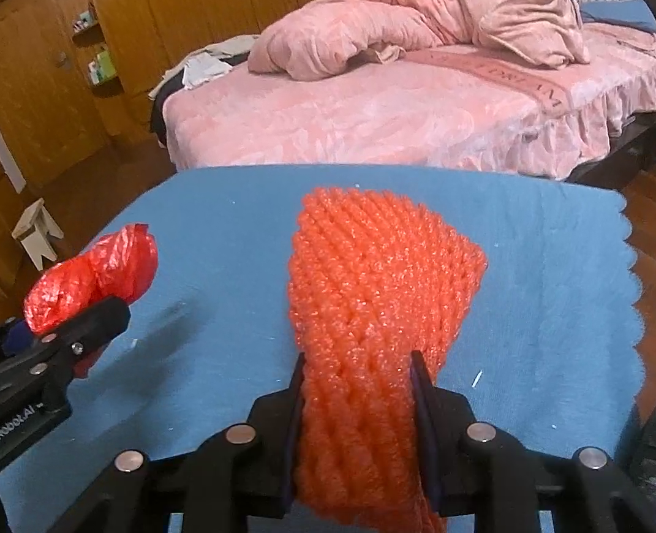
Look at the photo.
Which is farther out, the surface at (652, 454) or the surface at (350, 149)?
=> surface at (350, 149)
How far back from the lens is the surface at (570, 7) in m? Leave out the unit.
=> 0.702
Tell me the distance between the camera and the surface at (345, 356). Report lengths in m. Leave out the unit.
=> 0.106
